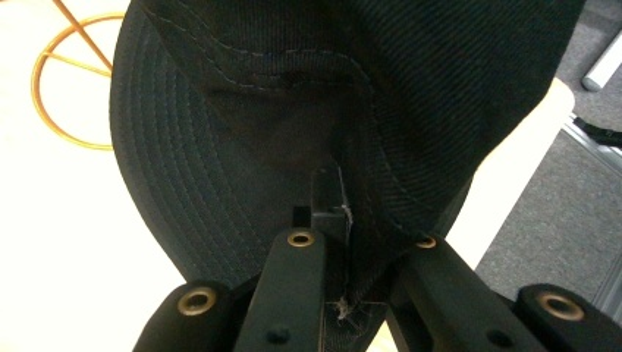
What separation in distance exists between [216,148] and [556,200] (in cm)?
128.7

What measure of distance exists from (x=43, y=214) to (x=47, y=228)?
13mm

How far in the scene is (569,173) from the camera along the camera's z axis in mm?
1107

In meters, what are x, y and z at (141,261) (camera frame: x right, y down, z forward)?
(-0.153, 0.078, 0.288)

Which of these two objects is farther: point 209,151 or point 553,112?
point 553,112

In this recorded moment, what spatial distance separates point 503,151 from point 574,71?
117.8 centimetres

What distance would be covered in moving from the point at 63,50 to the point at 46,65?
0.023 metres

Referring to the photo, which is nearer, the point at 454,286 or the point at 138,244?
the point at 454,286

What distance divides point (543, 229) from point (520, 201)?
0.379 feet

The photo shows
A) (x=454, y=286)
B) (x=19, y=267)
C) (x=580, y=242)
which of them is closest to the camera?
(x=454, y=286)

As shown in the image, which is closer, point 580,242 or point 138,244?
point 138,244

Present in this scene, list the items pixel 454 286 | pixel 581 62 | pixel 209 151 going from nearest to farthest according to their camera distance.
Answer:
pixel 454 286, pixel 209 151, pixel 581 62

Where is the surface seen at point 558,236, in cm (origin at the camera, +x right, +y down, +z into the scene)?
(81.8, 20.2, 104.4)

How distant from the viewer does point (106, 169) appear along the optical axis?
0.305 metres

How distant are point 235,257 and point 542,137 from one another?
399 millimetres

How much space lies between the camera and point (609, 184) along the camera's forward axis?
111.5 centimetres

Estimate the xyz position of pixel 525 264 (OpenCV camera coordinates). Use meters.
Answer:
(0.687, 0.284, 1.009)

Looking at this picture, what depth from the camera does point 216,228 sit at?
14.4 centimetres

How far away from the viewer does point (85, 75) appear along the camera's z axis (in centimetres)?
32.8

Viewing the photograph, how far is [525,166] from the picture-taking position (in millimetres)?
367

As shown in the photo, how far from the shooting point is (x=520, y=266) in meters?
1.006

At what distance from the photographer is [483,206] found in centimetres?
34.6

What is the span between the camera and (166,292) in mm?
284
